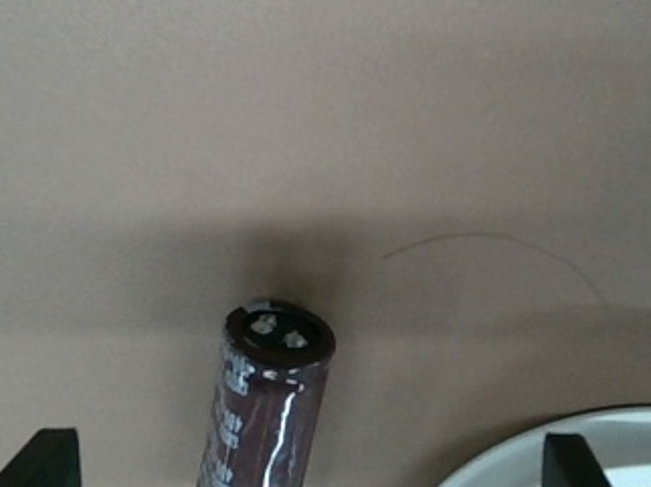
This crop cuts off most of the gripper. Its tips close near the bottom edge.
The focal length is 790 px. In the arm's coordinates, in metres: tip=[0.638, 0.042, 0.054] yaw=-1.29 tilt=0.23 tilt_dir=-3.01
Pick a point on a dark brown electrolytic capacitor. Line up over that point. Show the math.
Dark brown electrolytic capacitor: pixel (263, 421)
Spot straight below the gripper: (324, 375)
Offset right in the picture ≈ -0.015 m
Offset up in the picture ≈ -0.010 m
Picture right, in the arm's axes = (cos(yaw), sin(yaw)) = (cos(-1.29), sin(-1.29)) = (0.277, -0.961)
Picture up, in the arm's axes = (-sin(yaw), cos(yaw)) = (0.961, 0.277)
Move = offset right · picture right + offset up · picture up = -0.015 · (0.277, -0.961) + (-0.010) · (0.961, 0.277) = (-0.014, 0.012) m
New position = tip + move = (0.638, 0.042) + (-0.014, 0.012) = (0.624, 0.054) m
Distance to move = √((-0.014)² + 0.012²) = 0.018 m
Lined up to begin with (within 0.02 m)? 0.018 < 0.02, so yes
